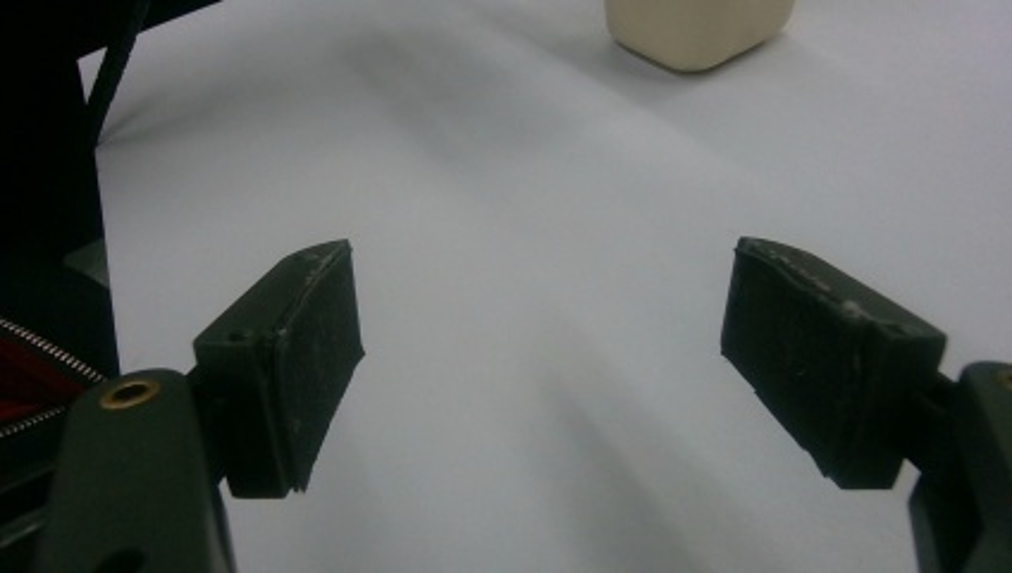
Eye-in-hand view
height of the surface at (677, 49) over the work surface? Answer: Its height is 1.7 centimetres.
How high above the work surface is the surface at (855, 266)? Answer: Its height is 0.0 centimetres.
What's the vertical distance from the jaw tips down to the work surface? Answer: I'd estimate 6.6 centimetres.
